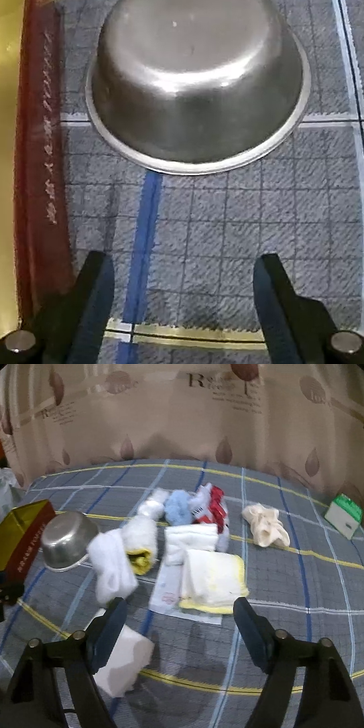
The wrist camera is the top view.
**Question:** How far off is point [91, 312] from the upturned steel bowl near [199, 72]?
Options: 119 mm | 56 mm | 255 mm
**Answer:** 119 mm

**Question:** the upturned steel bowl near [199, 72] further than 300 mm from cam
Options: No | Yes
**Answer:** No

**Question:** Figure out whether point [137, 115] or point [229, 340] is nearer the camera.
Options: point [137, 115] | point [229, 340]
**Answer:** point [229, 340]

